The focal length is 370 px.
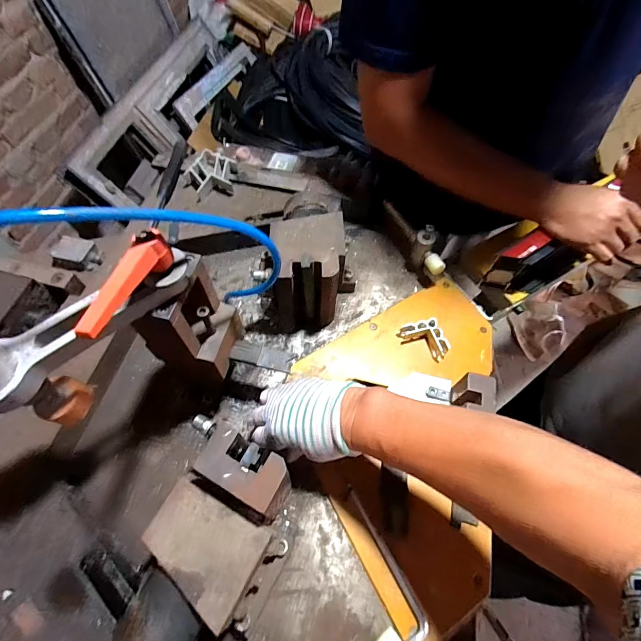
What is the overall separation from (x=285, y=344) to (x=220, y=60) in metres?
1.46

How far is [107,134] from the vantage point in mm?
1104

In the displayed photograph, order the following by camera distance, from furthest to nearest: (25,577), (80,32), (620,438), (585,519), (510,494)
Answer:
(80,32)
(620,438)
(25,577)
(510,494)
(585,519)

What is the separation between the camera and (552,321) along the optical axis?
1500 mm

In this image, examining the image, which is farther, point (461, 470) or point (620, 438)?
point (620, 438)

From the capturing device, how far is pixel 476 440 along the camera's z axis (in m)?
0.28

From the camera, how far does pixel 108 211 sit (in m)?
0.24

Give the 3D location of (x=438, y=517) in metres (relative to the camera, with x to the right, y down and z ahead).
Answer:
(0.134, 0.223, 0.427)

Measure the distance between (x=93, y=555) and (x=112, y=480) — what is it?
0.09 m

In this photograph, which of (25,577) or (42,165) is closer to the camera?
(25,577)

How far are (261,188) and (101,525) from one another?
1.708ft

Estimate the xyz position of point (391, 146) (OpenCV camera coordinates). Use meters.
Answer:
(0.099, -0.245, 0.511)

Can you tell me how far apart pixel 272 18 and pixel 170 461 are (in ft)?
5.46

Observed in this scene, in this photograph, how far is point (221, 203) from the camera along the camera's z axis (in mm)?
612

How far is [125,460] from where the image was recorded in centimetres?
46.0

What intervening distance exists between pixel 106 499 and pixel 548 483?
0.46 meters

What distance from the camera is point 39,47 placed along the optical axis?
3.392 feet

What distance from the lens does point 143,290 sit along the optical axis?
0.30 meters

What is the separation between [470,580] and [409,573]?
6.5 centimetres

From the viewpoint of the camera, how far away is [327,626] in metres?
0.39

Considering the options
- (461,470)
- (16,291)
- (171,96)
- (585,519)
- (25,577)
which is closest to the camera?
(585,519)

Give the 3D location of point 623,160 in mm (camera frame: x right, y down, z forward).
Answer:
(260, -138, 317)

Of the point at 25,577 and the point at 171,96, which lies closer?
the point at 25,577
